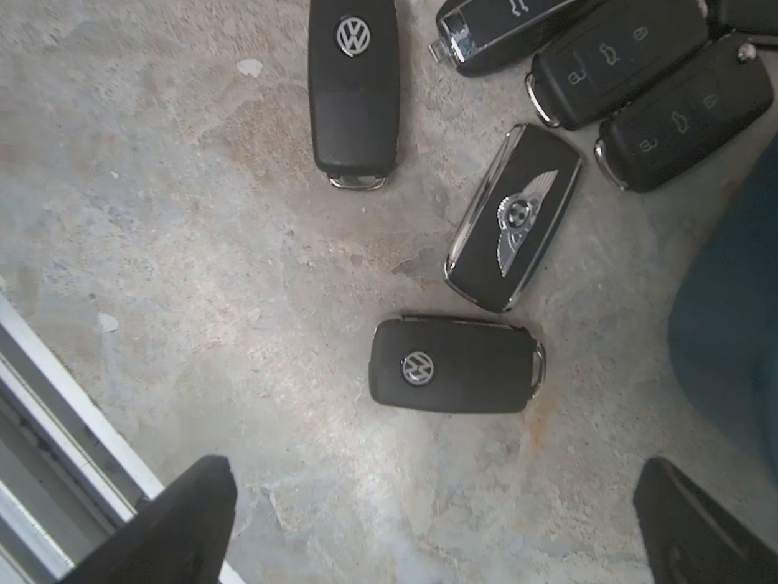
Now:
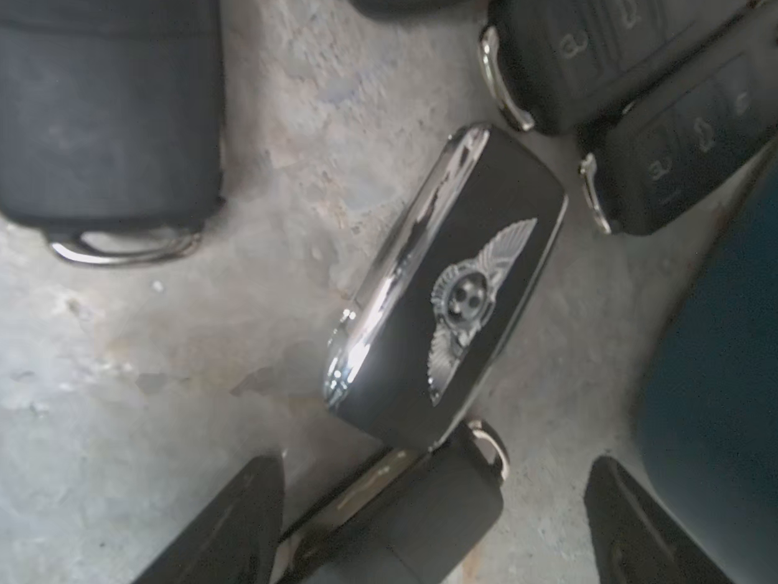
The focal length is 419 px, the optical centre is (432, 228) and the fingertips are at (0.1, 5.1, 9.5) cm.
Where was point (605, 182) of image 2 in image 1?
[616, 157]
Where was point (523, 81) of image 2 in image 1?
[549, 99]
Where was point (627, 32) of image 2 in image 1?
[611, 66]
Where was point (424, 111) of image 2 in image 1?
[497, 122]
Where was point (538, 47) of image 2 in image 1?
[557, 81]
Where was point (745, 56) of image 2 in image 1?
[709, 71]
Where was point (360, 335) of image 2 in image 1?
[459, 237]
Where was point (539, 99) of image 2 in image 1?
[562, 109]
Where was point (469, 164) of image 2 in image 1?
[512, 143]
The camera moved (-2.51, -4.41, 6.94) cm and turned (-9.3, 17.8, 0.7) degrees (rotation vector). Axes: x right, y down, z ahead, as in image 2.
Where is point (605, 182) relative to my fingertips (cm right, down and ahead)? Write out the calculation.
Same point in image 1: (616, 157)
Lens distortion: small
Corrected for the turn = (616, 157) rotated by (9.3, -17.8, -0.7) degrees = (478, 91)
Disparity in x = 478 - 605 = -127 px
Pixels from centre = 478 - 432 = 46 px
Depth = (focal length * move right - pixels from centre * move ahead) / disparity = (419 * (-2.51) - 46 * 6.94) / (-127) = (-1051.69 - 319.24) / (-127) = -1370.93 / (-127) = 10.8 cm
Right of the camera = (x - centre x) * depth / focal length = (605 - 432) * 10.8 / 419 = 4.5 cm
Down from the camera = (y - centre y) * depth / focal length = (182 - 228) * 10.8 / 419 = -1.2 cm
From the fingertips = (right, down, depth) - fingertips = (4.5, -1.2, 10.8) - (0.1, 5.1, 9.5) = (4.4, -6.3, 1.3) cm
Between the fingers? no
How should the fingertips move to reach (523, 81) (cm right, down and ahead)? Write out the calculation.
Same point in image 1: (549, 99)
Lens distortion: small
Corrected for the turn = (549, 99) rotated by (9.3, -17.8, -0.7) degrees = (417, 25)
Disparity in x = 417 - 523 = -106 px
Pixels from centre = 417 - 432 = -15 px
Depth = (focal length * move right - pixels from centre * move ahead) / disparity = (419 * (-2.51) - (-15) * 6.94) / (-106) = (-1051.69 - (-104.1)) / (-106) = -947.59 / (-106) = 8.9 cm
Right of the camera ≈ 1.9 cm
Down from the camera ≈ -2.9 cm
From the fingertips = (right, down, depth) - fingertips = (1.9, -2.9, 8.9) - (0.1, 5.1, 9.5) = (1.8, -8.0, -0.6) cm
Between the fingers? no
